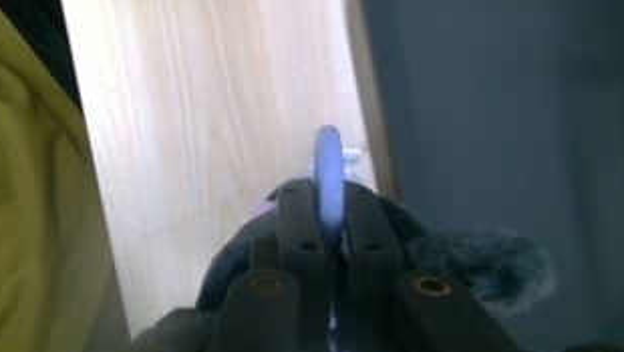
How long would a straight line from point [594, 190] to point [39, 163] be?
Options: 16.8 centimetres | 32.6 centimetres | 122.5 centimetres | 63.2 centimetres
-> 32.6 centimetres
I'd like the distance from the camera to point [39, 163].
Options: 81.1 centimetres | 138.8 centimetres | 27.7 centimetres | 47.4 centimetres
-> 27.7 centimetres
Camera distance of point [594, 190]?
Options: 36.6 centimetres | 22.8 centimetres
-> 22.8 centimetres
How far away from the viewer does point [612, 222] sit?
Options: 13.3 centimetres | 39.3 centimetres | 22.8 centimetres
-> 22.8 centimetres
